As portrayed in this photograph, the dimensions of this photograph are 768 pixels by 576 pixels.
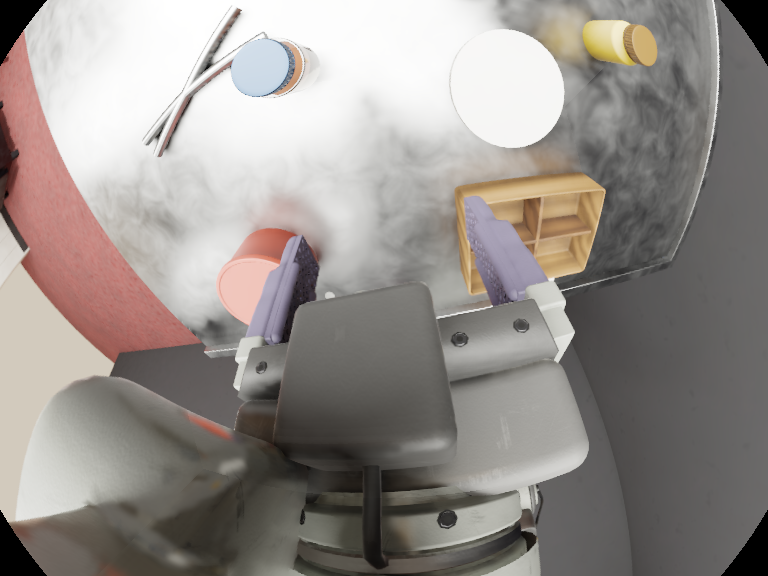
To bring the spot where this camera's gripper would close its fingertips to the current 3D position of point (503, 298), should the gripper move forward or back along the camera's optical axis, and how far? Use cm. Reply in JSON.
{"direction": "back", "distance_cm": 5.1}

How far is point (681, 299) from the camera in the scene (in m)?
0.47

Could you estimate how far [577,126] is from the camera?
0.26m

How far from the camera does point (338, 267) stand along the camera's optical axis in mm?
430

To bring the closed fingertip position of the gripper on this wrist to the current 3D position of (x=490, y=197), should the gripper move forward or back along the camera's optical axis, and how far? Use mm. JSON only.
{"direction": "forward", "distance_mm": 139}

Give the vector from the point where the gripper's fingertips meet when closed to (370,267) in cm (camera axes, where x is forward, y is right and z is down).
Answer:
(27.8, -2.3, -0.1)

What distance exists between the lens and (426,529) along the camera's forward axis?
3.4 cm

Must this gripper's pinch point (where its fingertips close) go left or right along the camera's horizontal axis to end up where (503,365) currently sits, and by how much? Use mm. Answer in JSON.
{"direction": "right", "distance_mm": 28}

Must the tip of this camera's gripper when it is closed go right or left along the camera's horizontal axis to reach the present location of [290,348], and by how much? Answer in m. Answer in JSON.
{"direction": "left", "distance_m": 0.020}

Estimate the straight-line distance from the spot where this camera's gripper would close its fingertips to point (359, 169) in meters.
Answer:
0.20

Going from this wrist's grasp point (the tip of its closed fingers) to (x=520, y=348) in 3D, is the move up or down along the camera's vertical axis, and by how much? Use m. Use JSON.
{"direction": "down", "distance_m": 0.048}

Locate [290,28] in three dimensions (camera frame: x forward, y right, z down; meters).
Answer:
(0.180, -0.102, -0.283)

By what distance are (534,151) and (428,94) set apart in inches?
6.48

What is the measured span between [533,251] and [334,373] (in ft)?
1.28

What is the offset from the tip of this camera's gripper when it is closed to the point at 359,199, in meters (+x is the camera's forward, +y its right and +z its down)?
(0.191, -0.034, -0.087)

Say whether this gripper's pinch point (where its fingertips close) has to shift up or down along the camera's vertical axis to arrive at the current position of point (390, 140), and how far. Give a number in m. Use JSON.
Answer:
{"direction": "up", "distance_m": 0.146}

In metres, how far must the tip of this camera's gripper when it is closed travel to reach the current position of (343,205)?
0.22

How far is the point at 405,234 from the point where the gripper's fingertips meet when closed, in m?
0.24

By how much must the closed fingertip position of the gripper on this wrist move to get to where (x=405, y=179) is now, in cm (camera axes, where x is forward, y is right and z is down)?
(17.3, 2.7, -10.9)

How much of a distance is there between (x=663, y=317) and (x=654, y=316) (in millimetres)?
50
